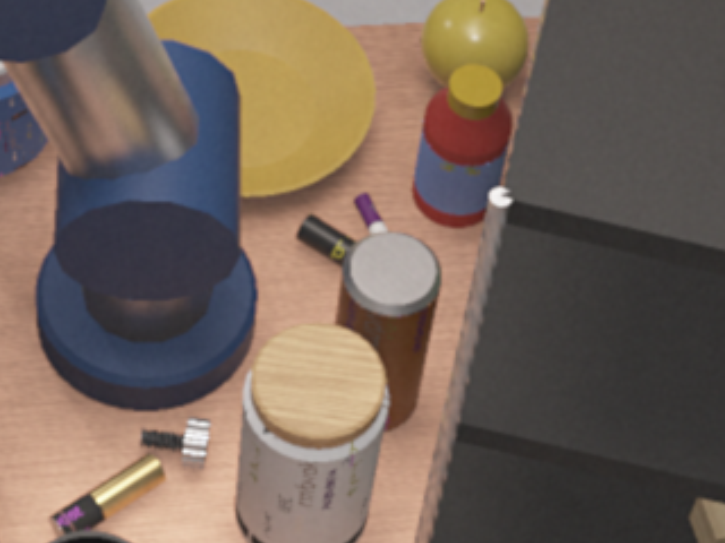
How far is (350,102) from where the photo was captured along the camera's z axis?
4.871 feet

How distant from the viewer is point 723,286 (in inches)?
47.48

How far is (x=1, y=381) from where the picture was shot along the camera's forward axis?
137.8 cm

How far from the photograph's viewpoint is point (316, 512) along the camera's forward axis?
126.7 cm

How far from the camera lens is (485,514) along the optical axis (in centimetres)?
133.6

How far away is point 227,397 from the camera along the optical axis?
138.4cm

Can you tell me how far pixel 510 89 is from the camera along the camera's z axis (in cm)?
152.1

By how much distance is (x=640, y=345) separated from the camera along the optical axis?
1.18 metres
